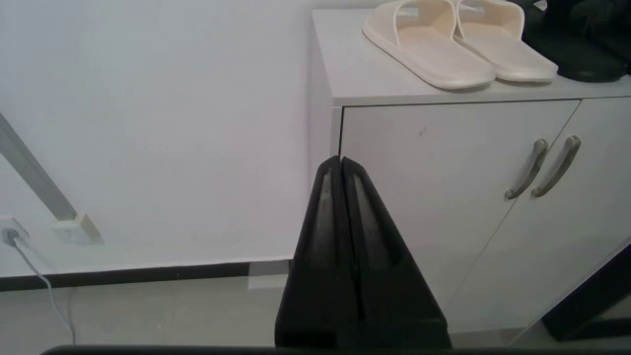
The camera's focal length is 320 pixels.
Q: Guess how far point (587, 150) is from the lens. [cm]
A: Point (587, 150) sits about 33.7 centimetres away.
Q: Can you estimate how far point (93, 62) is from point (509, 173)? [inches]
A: Around 22.5 inches.
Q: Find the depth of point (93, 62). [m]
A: Somewhere near 0.464 metres.
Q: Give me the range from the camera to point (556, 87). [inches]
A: 11.3 inches or so.
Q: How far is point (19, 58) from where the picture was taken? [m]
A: 0.451 metres or so.
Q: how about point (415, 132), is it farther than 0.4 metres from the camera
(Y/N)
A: N
